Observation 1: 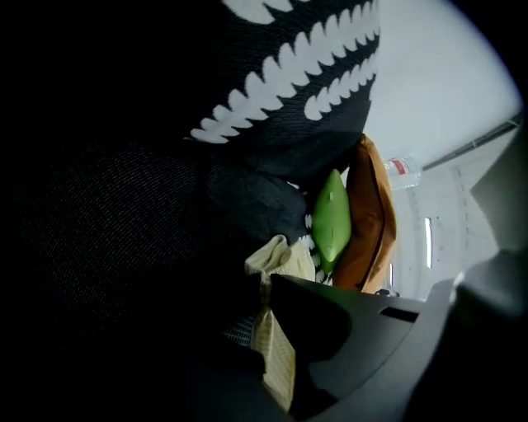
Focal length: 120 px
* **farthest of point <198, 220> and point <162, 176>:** point <198, 220>
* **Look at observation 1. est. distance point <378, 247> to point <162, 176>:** 41 cm
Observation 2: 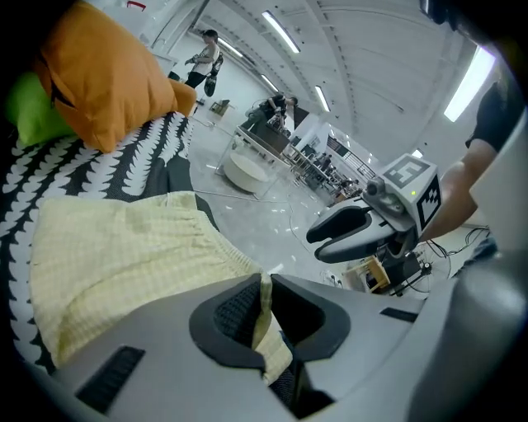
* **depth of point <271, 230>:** 104 cm
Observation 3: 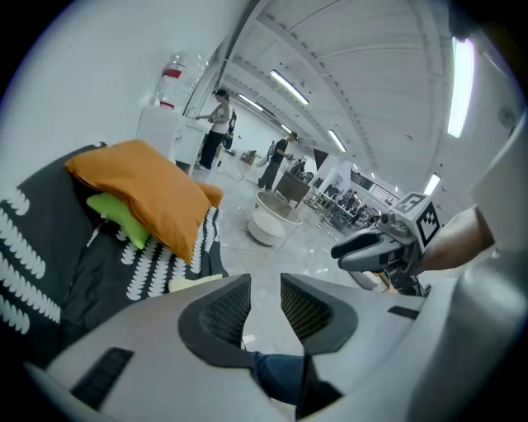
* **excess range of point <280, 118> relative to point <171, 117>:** 372 cm
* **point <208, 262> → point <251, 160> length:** 516 cm
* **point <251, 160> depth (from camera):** 500 cm
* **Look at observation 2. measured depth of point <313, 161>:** 455 cm
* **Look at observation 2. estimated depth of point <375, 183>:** 14 cm
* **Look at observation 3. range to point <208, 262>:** 48 cm
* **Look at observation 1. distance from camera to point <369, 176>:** 27 cm
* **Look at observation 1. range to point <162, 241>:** 8 cm
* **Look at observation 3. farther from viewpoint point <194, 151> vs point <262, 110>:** point <262, 110>
